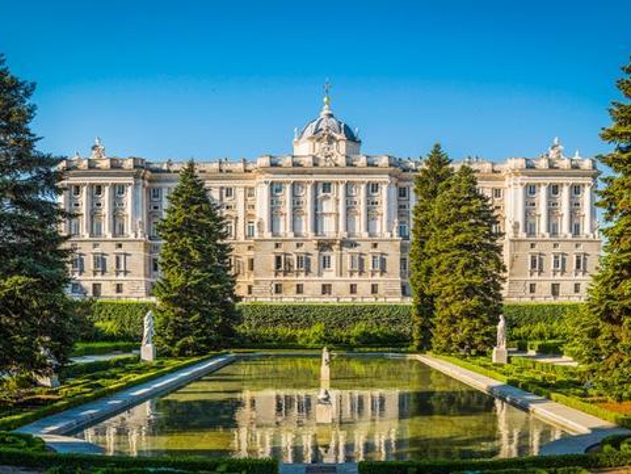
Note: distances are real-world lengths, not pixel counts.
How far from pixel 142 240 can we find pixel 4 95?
5706cm

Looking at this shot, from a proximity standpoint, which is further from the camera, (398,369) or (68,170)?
(68,170)

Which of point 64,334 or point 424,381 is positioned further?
point 424,381

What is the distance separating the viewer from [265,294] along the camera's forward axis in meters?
72.9

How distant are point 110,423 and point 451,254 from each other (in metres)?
25.8

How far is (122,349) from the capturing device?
151ft

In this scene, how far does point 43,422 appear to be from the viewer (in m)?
18.0

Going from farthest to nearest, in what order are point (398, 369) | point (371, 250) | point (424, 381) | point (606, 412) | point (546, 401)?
point (371, 250) > point (398, 369) > point (424, 381) > point (546, 401) > point (606, 412)

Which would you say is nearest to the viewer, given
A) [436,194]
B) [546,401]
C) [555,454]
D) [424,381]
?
[555,454]

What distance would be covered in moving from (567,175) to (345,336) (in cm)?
3687

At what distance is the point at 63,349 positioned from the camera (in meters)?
20.7

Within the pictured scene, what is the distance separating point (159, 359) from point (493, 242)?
18.9 meters

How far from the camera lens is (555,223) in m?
79.0

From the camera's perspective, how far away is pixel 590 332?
21.1m

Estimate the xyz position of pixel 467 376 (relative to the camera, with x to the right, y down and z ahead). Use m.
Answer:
(5.87, 5.36, 30.17)

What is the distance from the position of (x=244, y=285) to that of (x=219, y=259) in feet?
99.5

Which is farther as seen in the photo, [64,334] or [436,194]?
[436,194]

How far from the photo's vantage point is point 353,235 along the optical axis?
2972 inches

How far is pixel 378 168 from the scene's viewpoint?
7623 cm

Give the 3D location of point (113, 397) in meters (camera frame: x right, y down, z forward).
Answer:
(-5.96, 4.72, 23.11)

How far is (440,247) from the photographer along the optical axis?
42952 mm

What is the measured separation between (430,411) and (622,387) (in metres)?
4.94

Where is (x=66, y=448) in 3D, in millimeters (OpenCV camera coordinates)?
(-4775, 4046, 15004)
